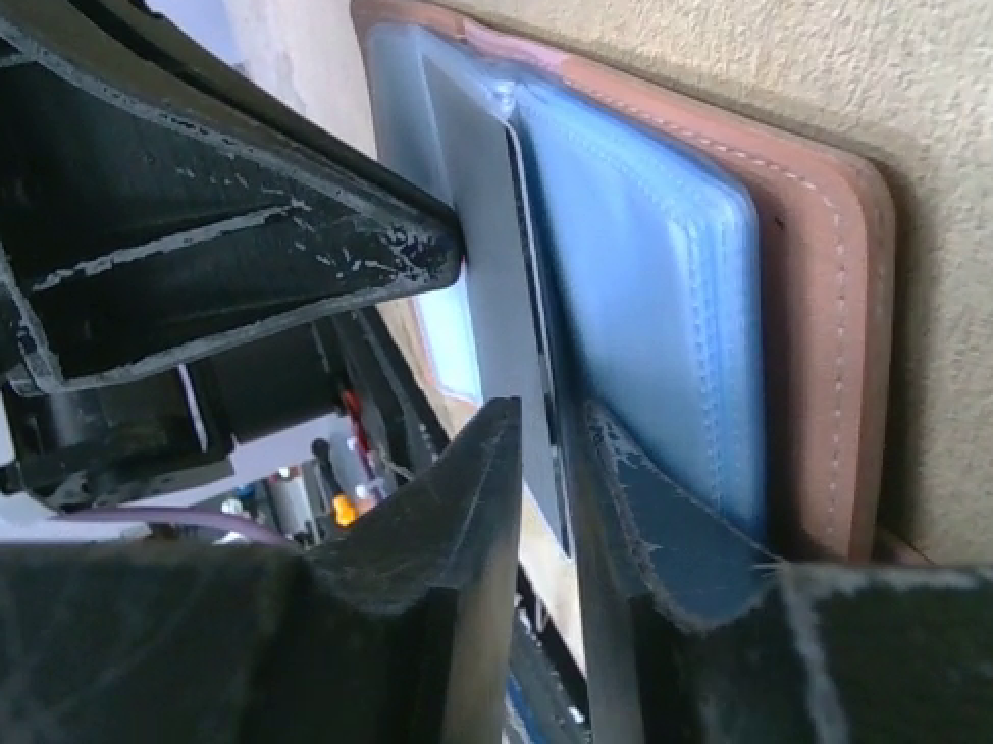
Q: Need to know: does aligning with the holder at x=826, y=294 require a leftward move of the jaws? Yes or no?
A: No.
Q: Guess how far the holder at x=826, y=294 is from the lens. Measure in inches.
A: 3.1
